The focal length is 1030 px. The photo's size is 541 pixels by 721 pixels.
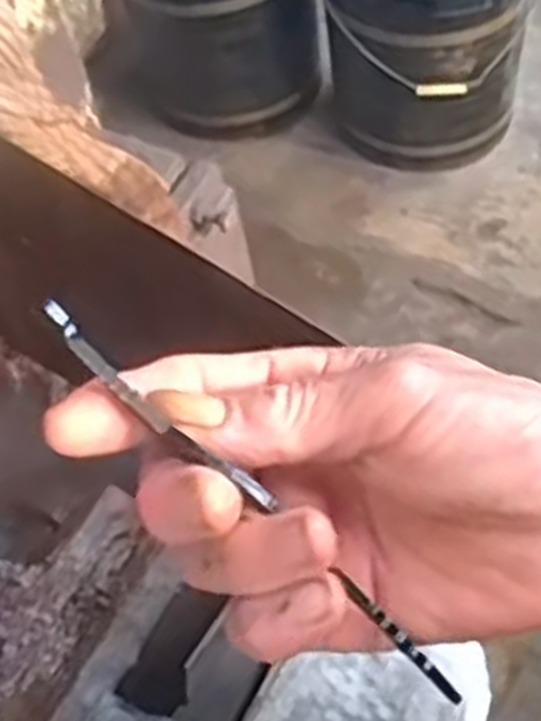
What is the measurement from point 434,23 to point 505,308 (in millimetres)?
445

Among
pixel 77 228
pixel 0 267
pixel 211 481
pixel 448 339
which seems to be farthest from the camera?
pixel 448 339

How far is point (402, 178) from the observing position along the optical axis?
6.024ft

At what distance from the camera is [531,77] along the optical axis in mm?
2074

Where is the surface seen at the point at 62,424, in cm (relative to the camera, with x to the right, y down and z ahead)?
(-5.3, 1.6, 26.6)

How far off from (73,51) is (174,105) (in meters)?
1.242

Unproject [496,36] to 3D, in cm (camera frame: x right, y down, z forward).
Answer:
(35.8, -51.1, 165.0)

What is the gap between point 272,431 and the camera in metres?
0.268

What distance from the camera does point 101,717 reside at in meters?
0.416

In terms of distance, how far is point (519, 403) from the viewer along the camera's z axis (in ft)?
0.862

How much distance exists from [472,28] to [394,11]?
0.422 feet

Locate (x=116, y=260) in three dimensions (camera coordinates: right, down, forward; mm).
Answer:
(-80, -52, 545)

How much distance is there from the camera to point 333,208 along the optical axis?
176.4cm

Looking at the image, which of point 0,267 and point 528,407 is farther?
point 0,267

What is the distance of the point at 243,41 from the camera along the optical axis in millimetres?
1796

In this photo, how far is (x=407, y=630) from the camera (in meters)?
0.275

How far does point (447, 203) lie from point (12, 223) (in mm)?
1322

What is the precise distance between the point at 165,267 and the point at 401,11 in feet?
3.894

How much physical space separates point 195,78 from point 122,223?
1431 millimetres

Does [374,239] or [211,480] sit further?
[374,239]

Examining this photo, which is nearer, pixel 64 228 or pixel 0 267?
pixel 64 228

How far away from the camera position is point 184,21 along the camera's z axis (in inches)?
69.02

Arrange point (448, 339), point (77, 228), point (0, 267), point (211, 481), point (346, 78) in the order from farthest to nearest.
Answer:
point (346, 78), point (448, 339), point (0, 267), point (77, 228), point (211, 481)
